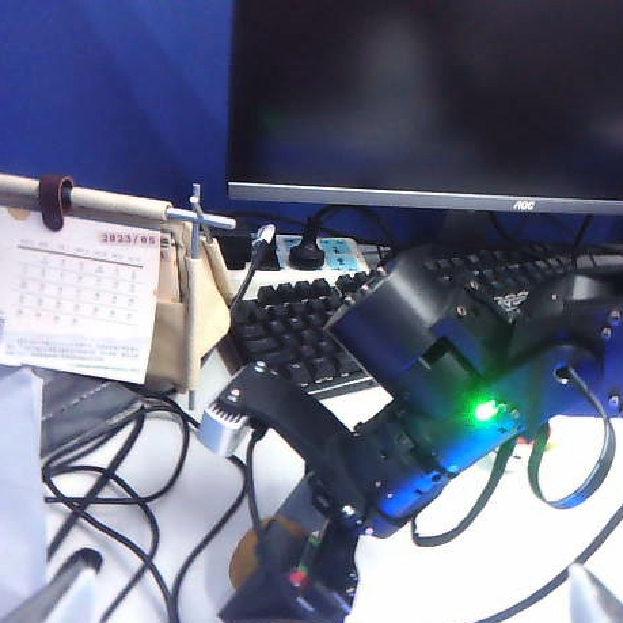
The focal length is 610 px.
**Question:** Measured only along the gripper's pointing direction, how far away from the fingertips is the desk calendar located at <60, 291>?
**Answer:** I'd say 33.9 cm.

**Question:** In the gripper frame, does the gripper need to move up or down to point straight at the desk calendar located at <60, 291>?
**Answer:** Go down.

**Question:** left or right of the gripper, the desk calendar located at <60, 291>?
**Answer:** My answer: left.

